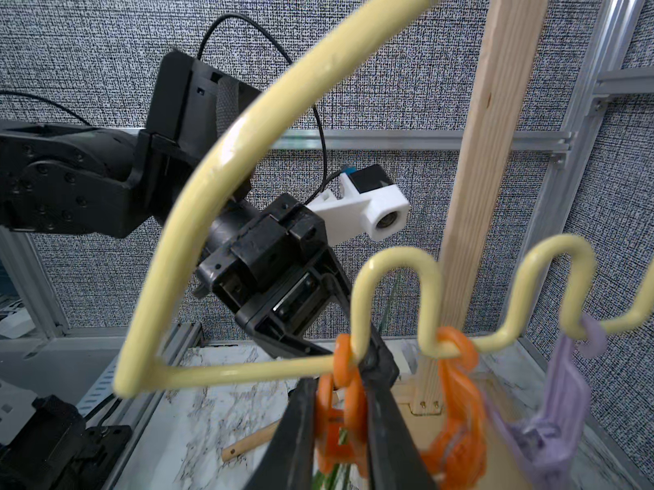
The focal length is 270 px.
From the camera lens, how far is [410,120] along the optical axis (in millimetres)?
474

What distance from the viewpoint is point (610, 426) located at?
42.1 cm

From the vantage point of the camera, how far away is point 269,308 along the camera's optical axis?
5.85 inches

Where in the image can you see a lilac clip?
[551,424]

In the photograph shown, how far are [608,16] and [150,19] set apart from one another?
0.69 meters

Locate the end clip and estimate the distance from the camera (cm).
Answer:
[335, 424], 9.1 cm

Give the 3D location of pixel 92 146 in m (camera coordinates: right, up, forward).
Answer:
(-0.148, 0.058, 0.179)

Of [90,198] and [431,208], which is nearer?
[90,198]

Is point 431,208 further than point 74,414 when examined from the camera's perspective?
Yes

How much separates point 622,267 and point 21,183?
685mm

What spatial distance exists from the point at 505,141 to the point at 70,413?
0.57 metres

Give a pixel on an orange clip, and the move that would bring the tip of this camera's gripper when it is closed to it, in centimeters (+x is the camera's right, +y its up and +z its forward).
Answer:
(453, 407), offset (4.4, -1.0, 0.9)

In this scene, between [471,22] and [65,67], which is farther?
[65,67]

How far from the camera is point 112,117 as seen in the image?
480 mm

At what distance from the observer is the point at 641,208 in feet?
1.23

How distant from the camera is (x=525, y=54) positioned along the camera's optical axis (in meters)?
0.24

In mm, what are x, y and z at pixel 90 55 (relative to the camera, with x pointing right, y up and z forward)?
(-372, 278, 443)

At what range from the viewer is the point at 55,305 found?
0.62 metres

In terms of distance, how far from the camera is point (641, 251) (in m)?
0.38

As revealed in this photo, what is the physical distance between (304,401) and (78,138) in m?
0.21
